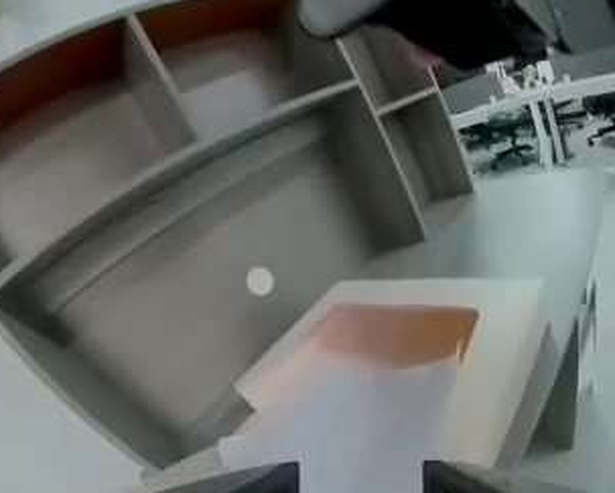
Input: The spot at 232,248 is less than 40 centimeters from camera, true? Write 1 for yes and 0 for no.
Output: 0
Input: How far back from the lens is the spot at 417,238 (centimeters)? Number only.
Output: 63.4
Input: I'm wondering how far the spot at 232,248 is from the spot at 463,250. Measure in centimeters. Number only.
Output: 40.8
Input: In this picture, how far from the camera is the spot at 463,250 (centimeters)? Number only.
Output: 50.7
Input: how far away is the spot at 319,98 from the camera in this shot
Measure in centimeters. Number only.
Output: 50.6
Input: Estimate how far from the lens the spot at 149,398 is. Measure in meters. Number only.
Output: 0.440
